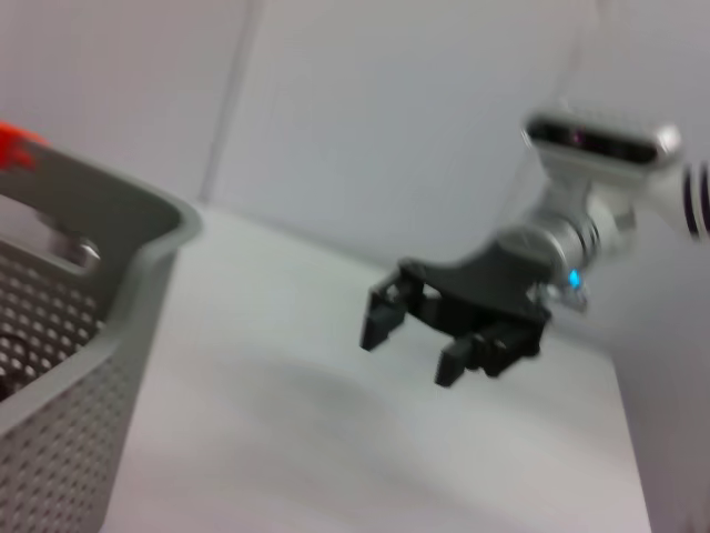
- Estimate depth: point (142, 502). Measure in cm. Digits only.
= 42.5
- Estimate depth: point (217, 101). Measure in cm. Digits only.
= 84.2
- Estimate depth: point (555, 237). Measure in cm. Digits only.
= 44.7
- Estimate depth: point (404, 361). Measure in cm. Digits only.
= 71.4
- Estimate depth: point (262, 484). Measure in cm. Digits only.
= 47.3
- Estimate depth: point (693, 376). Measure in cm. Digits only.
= 88.0
